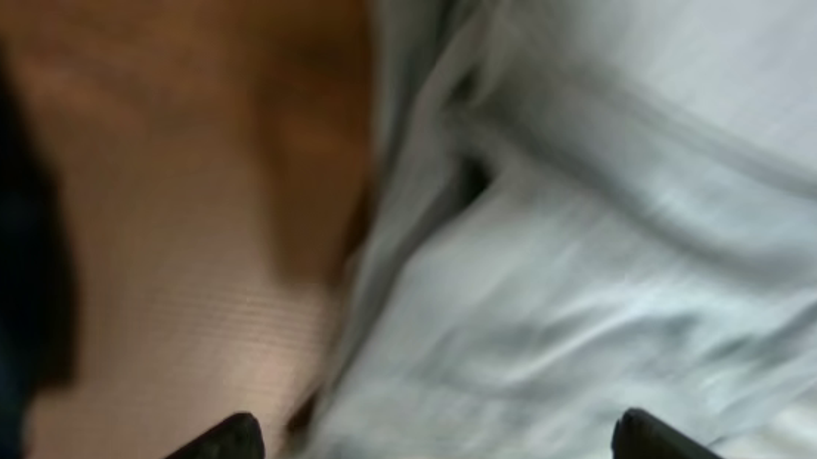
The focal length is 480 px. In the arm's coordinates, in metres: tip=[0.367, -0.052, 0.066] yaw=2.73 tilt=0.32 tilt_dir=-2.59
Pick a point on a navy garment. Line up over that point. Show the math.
Navy garment: pixel (16, 272)
Where the gripper would land: (395, 320)
Offset right in the image ≈ -0.100 m
Offset up in the image ≈ 0.025 m
Image right, in the arm's axes = (cos(yaw), sin(yaw)) = (cos(2.73), sin(2.73)) = (-0.916, 0.400)
Image up, in the arm's axes = (-sin(yaw), cos(yaw)) = (-0.400, -0.916)
Move = offset right × image right + offset up × image up = -0.100 × (-0.916, 0.400) + 0.025 × (-0.400, -0.916) = (0.082, -0.063) m
New position = tip + move = (0.367, -0.052) + (0.082, -0.063) = (0.449, -0.115) m
Distance to move = √(0.082² + (-0.063)²) = 0.103 m
Already lined up (within 0.02 m)? 0.103 ≥ 0.02, so no
